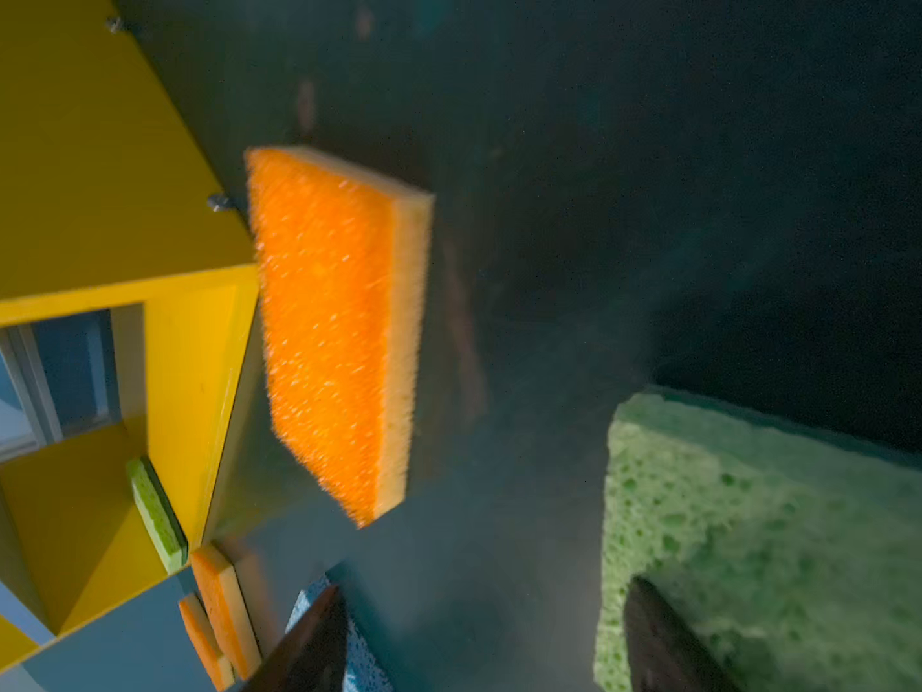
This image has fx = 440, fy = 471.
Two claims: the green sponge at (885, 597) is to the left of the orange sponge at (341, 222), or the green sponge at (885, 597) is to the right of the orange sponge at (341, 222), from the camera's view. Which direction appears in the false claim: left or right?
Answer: left
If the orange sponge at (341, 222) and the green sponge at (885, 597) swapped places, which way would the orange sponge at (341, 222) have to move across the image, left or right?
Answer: right
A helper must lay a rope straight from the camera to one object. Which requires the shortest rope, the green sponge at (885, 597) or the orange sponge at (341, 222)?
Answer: the green sponge
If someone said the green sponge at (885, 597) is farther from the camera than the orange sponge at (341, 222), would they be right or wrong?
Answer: wrong
